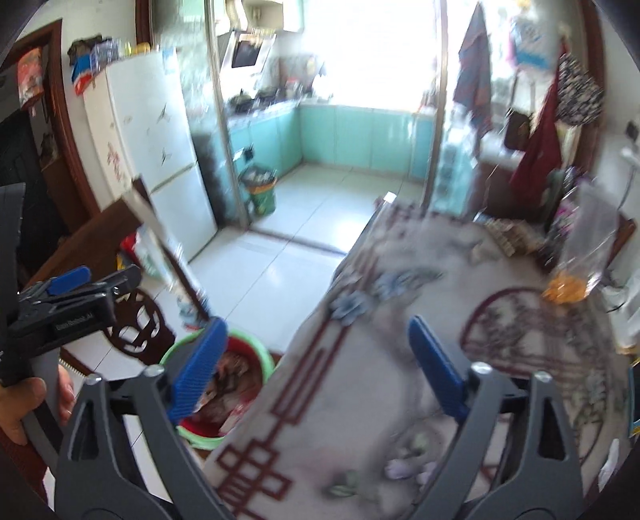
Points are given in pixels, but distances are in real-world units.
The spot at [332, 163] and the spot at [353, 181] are 464 mm apart.
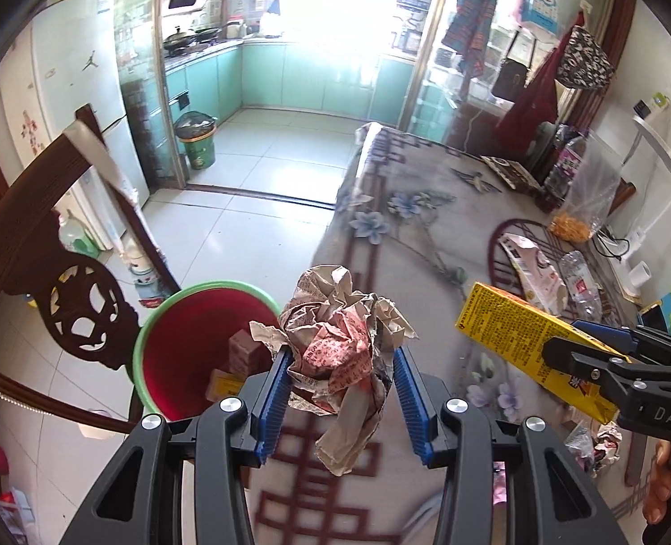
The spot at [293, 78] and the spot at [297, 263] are 1936 mm apart.
